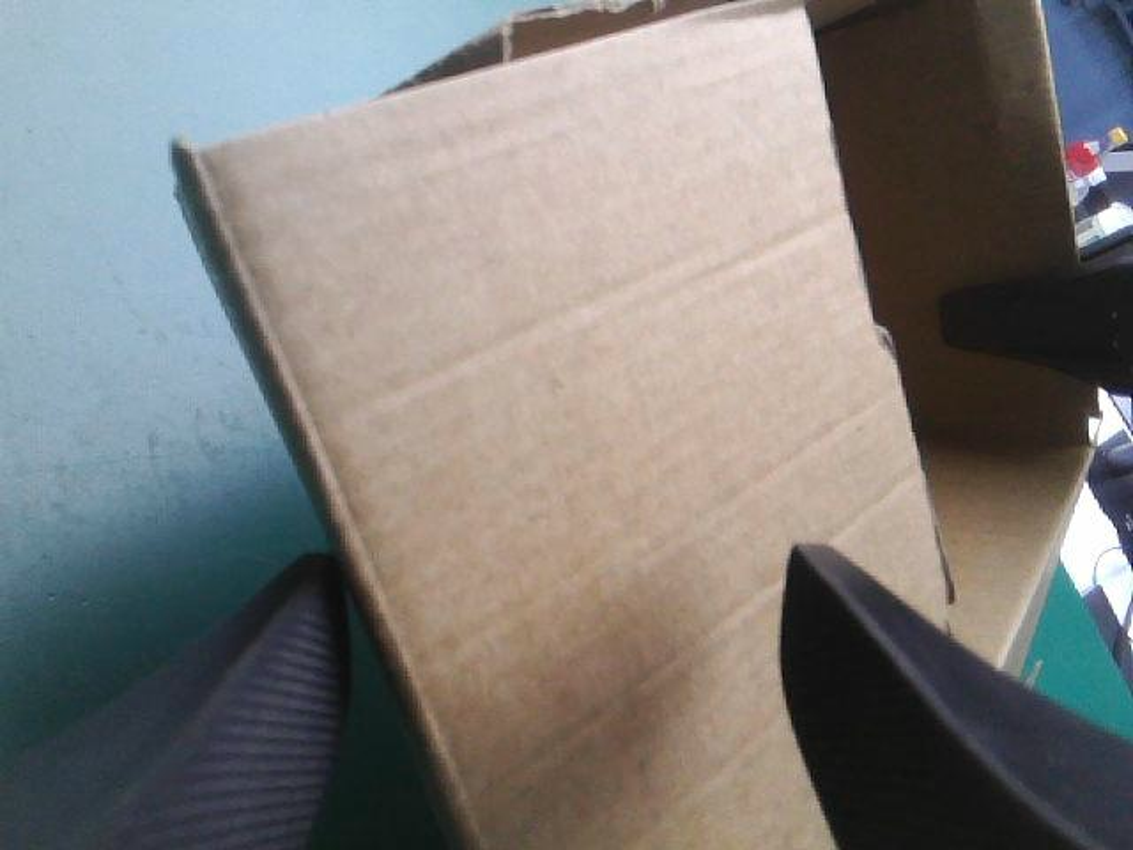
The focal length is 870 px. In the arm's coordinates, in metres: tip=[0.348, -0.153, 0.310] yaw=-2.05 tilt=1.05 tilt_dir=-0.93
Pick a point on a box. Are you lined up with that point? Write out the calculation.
Box: at (544, 296)
Where the gripper would land if lowered straight down: (553, 618)
Gap right in the image ≈ -0.015 m
Gap up in the image ≈ 0.038 m
Image right, in the arm's axes = (cos(yaw), sin(yaw)) = (cos(-2.05), sin(-2.05)) = (-0.461, -0.887)
Image up, in the arm's axes = (-sin(yaw), cos(yaw)) = (0.887, -0.461)
Move = gap right · image right + gap up · image up = -0.015 · (-0.461, -0.887) + 0.038 · (0.887, -0.461) = (0.041, -0.004) m
Goal = tip + move = (0.348, -0.153) + (0.041, -0.004) = (0.389, -0.157) m
Distance to move = √(0.041² + (-0.004)²) = 0.041 m
Lined up (within 0.02 m)? 0.041 ≥ 0.02, so no
